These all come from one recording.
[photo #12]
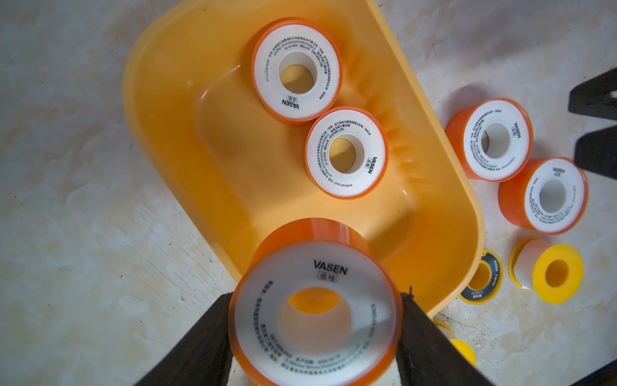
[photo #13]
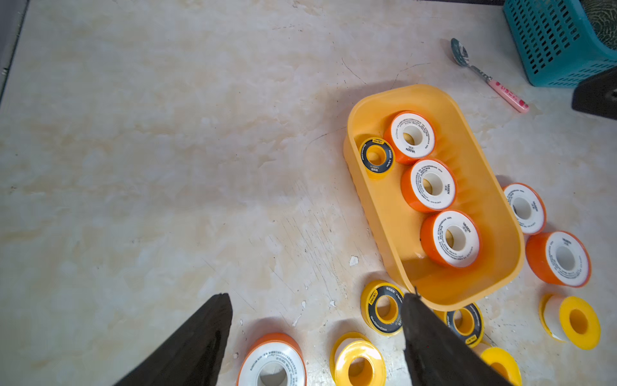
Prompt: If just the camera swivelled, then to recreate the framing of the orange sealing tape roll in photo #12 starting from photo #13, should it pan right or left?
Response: Right

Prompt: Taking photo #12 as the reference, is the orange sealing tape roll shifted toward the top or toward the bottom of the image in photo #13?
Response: Toward the bottom

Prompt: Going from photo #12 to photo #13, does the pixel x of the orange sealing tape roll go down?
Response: No

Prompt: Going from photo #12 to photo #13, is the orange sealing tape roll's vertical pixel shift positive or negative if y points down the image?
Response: Positive

